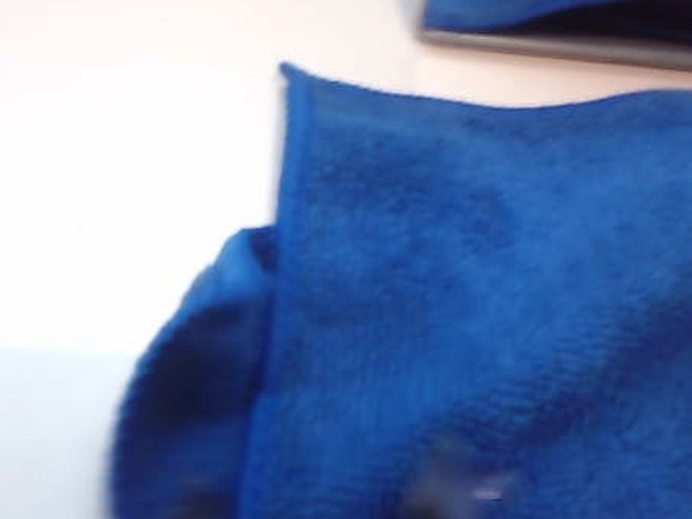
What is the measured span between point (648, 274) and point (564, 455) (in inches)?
1.59

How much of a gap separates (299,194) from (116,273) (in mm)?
36

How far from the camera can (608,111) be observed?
0.160m

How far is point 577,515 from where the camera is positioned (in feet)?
0.372

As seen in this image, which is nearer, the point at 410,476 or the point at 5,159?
the point at 410,476

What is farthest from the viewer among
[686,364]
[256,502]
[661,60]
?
[661,60]

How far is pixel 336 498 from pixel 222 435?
20 mm

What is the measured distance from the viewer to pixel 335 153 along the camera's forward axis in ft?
0.462

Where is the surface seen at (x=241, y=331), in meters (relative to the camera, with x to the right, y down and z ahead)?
(-0.017, 0.012, 0.118)

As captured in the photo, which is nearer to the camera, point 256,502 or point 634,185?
point 256,502

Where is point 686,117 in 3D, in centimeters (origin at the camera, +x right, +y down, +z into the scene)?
(7.8, -3.3, 15.7)

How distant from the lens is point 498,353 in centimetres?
12.2

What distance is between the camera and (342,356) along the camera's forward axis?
4.65 inches

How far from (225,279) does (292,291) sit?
0.039 feet

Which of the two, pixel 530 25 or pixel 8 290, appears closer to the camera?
pixel 8 290

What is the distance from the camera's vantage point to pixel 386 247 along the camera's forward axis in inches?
5.18

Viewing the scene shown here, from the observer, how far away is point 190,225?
13.2cm

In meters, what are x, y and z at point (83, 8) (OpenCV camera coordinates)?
(-0.055, -0.053, 0.150)

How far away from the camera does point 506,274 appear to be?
0.132 m

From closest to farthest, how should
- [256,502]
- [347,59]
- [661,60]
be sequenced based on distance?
[256,502] → [347,59] → [661,60]

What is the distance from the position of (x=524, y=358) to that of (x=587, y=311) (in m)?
0.017

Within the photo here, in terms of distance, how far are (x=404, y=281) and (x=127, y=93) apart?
0.068m

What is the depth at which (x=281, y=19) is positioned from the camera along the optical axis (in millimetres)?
162
